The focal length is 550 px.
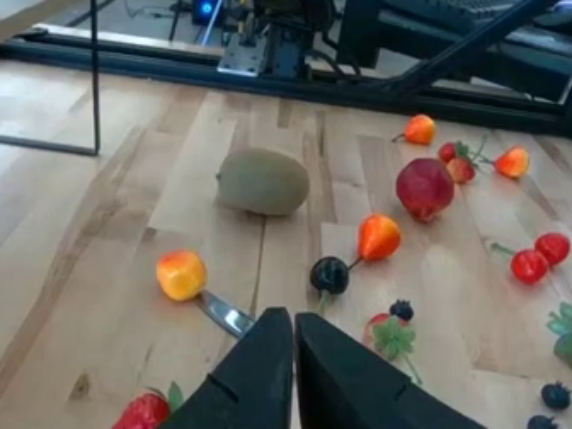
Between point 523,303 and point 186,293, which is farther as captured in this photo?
point 523,303

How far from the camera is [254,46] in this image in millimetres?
734

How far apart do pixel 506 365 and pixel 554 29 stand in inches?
28.40

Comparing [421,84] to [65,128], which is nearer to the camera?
[65,128]

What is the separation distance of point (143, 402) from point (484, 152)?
20.13 inches

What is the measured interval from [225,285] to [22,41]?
20.31 inches

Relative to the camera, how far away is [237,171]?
0.427 m

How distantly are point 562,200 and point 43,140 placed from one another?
498 millimetres

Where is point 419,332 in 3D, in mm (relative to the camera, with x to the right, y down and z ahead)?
(83, 74, 350)

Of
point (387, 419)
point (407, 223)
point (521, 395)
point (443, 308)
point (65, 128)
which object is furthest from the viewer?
point (65, 128)

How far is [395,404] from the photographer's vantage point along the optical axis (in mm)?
68

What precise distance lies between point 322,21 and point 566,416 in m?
0.511

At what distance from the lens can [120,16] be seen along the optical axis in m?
3.690

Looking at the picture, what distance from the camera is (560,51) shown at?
0.794 meters

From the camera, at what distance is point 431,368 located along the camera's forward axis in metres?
0.324

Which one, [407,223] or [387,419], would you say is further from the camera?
[407,223]

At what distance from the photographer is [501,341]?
1.169 feet

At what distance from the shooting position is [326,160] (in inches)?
21.68

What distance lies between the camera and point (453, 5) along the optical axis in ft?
2.780

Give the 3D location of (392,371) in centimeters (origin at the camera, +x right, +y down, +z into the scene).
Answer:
(1.5, 2.2, 7.8)

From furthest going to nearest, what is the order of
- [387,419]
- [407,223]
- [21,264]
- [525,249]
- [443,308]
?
[407,223], [525,249], [443,308], [21,264], [387,419]

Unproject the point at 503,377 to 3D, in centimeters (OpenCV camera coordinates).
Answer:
(12.6, 9.5, 32.7)

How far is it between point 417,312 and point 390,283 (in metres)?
0.032
